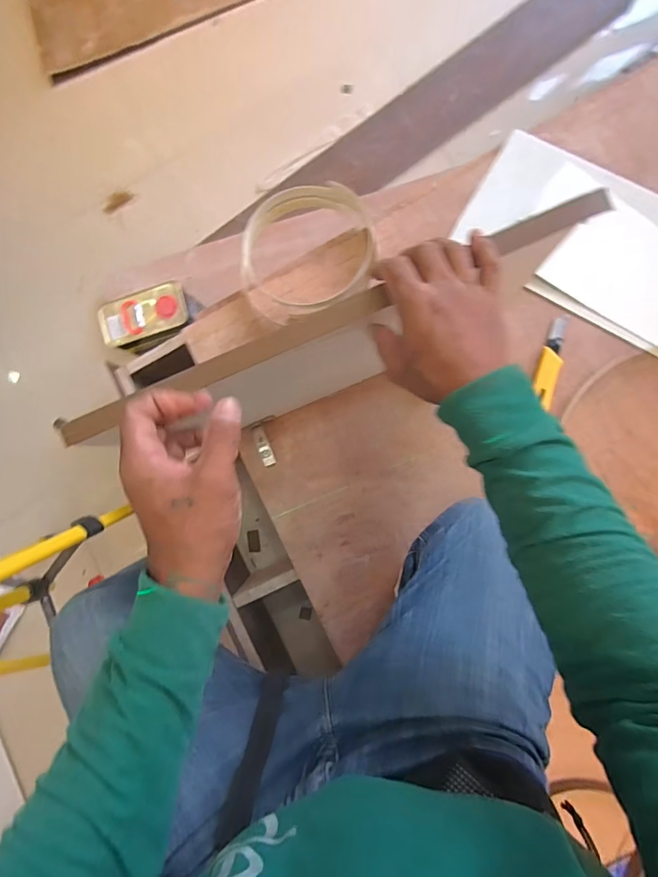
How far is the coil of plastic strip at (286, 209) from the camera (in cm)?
72.2
